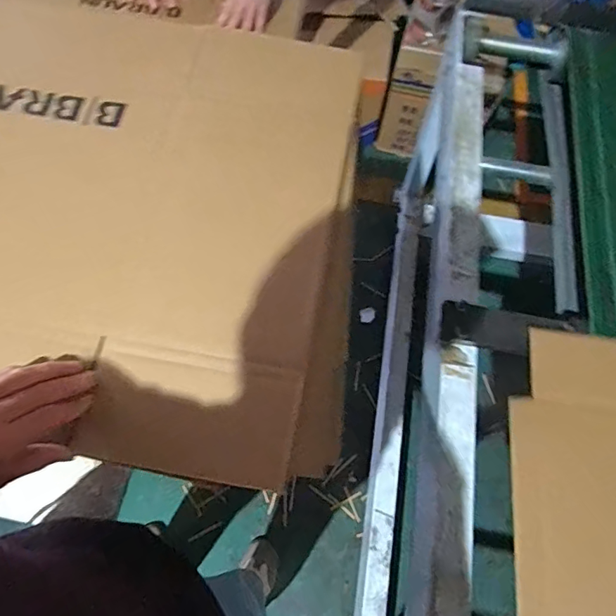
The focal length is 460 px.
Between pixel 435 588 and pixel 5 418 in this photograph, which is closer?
pixel 5 418

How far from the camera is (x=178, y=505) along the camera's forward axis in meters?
1.252

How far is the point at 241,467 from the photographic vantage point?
0.383 m

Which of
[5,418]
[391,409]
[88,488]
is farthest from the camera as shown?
[391,409]

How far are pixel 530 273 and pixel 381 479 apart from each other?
788 millimetres

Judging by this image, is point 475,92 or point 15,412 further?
point 475,92

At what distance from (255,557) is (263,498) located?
14.4 centimetres

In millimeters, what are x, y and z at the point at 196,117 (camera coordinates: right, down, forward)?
(-124, -212, 507)

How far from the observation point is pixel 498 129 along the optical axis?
187.3cm

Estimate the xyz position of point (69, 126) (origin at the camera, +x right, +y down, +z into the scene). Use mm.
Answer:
(-260, -198, 499)

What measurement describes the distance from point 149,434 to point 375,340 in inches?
44.02

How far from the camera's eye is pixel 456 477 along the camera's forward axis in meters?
0.597

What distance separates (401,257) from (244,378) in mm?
1109

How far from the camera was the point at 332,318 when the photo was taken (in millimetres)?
423

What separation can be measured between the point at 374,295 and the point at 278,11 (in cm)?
84.2

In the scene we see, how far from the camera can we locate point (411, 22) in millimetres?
1521

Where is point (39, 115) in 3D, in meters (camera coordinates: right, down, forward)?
(-0.297, -0.213, 0.505)

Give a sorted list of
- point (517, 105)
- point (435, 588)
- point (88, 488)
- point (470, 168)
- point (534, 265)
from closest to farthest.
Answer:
1. point (435, 588)
2. point (88, 488)
3. point (470, 168)
4. point (534, 265)
5. point (517, 105)

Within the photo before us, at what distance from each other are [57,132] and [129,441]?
343mm

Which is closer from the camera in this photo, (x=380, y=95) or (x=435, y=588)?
(x=435, y=588)

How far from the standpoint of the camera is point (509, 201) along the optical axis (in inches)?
67.70

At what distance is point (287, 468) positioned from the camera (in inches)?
15.00

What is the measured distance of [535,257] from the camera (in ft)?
4.620
